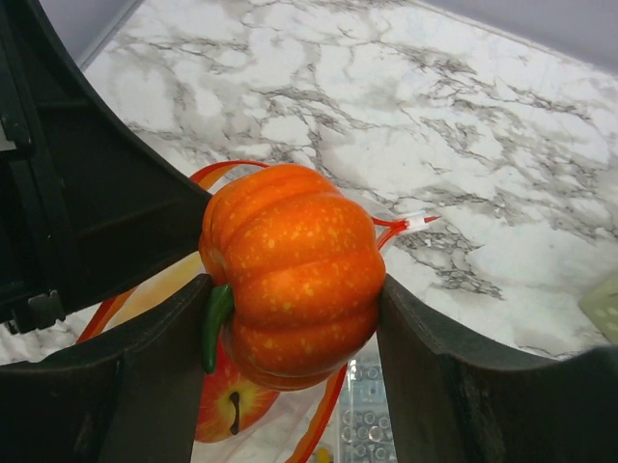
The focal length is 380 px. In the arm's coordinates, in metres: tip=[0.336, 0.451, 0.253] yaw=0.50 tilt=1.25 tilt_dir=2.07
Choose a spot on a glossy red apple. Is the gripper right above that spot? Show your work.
Glossy red apple: at (233, 402)
Going straight down, the gripper lands at: (296, 283)
Error right in the image ≈ -0.035 m
Error up in the image ≈ -0.046 m
Image right, in the arm's axes = (cos(yaw), sin(yaw)) = (cos(0.50), sin(0.50)) = (0.878, 0.479)
Image up, in the arm's axes = (-sin(yaw), cos(yaw)) = (-0.479, 0.878)
Move = error right · image right + error up · image up = -0.035 · (0.878, 0.479) + (-0.046) · (-0.479, 0.878) = (-0.009, -0.057) m
Goal = tip + move = (0.336, 0.451) + (-0.009, -0.057) = (0.327, 0.394) m
Distance to move = √((-0.009)² + (-0.057)²) = 0.058 m
Lined up (within 0.02 m)? 0.058 ≥ 0.02, so no
